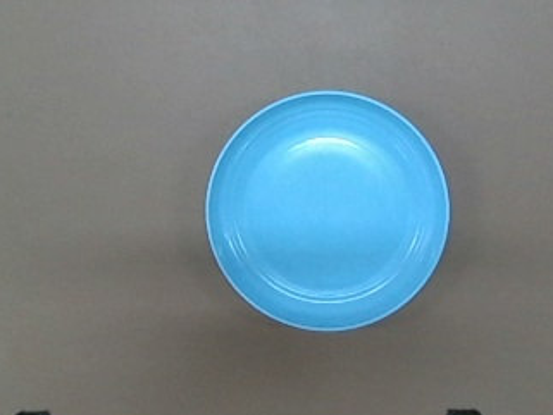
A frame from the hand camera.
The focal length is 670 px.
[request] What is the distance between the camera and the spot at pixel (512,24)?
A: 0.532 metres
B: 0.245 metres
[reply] A
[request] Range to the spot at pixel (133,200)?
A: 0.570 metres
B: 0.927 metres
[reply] A
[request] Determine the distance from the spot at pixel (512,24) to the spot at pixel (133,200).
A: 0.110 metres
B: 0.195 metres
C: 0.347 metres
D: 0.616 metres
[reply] C
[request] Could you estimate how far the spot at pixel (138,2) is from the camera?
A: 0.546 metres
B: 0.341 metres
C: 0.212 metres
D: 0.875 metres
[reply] A
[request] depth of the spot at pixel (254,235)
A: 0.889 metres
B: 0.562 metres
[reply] B
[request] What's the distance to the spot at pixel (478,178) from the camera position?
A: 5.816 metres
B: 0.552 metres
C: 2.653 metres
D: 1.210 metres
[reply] B
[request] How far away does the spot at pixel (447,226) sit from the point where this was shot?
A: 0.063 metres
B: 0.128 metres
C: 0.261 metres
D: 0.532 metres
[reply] D
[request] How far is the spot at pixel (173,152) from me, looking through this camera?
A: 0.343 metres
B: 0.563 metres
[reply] B
